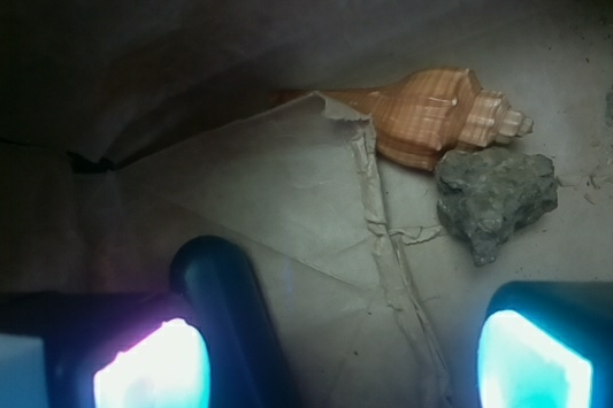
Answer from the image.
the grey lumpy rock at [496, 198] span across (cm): 3
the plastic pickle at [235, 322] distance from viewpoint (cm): 12
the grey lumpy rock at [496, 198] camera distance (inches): 4
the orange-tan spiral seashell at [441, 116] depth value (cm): 11
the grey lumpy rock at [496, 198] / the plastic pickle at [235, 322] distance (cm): 9
